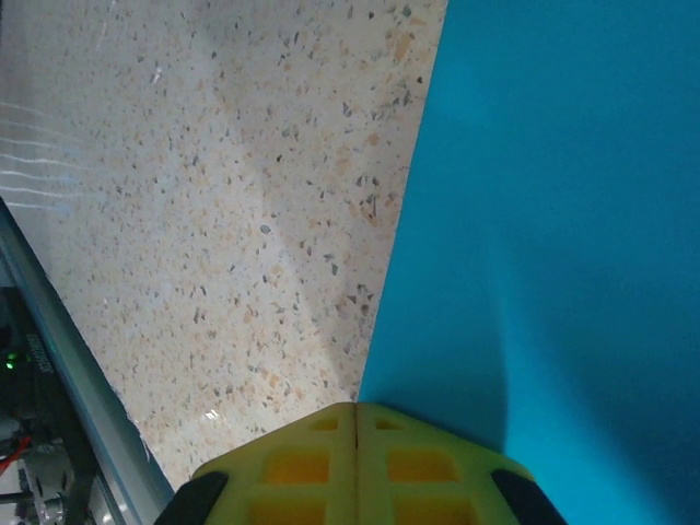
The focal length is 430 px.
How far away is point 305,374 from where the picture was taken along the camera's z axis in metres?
0.11

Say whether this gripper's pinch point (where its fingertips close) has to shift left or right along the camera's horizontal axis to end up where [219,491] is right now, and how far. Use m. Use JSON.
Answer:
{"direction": "left", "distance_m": 0.020}

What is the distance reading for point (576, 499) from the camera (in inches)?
2.55

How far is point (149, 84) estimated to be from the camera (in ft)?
0.57

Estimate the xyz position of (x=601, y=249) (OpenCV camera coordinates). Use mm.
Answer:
(36, -2, 61)

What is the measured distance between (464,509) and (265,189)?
0.305ft

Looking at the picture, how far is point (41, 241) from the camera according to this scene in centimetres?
28.5

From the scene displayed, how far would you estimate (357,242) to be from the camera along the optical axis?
99mm

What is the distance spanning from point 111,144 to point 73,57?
0.08 meters

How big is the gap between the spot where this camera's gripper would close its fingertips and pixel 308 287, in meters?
0.04

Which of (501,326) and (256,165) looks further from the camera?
(256,165)

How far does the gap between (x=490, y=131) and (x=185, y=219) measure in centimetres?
11.6

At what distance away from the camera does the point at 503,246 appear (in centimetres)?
7.0

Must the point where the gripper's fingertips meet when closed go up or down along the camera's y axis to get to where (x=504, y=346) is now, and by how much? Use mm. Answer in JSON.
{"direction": "up", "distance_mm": 21}

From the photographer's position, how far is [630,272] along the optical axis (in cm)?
5.9

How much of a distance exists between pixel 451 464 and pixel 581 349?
0.088ft

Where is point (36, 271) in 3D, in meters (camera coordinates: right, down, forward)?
(-0.238, 0.004, 0.320)

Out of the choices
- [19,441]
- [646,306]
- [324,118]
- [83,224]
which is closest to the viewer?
[646,306]

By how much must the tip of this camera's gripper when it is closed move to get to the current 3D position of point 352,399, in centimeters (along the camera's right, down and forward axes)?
(-0.1, -0.4, 0.7)

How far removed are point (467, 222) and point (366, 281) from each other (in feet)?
0.10

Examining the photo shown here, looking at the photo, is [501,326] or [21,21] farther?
[21,21]

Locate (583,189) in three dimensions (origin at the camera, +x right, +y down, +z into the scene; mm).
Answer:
(34, -11, 62)

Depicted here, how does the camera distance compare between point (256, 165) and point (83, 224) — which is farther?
point (83, 224)

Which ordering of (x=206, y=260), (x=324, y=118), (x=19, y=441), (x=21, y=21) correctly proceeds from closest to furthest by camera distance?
(x=324, y=118), (x=206, y=260), (x=19, y=441), (x=21, y=21)

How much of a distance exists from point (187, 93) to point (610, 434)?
0.517 ft

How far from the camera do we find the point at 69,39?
24.3cm

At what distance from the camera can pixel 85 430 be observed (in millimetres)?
226
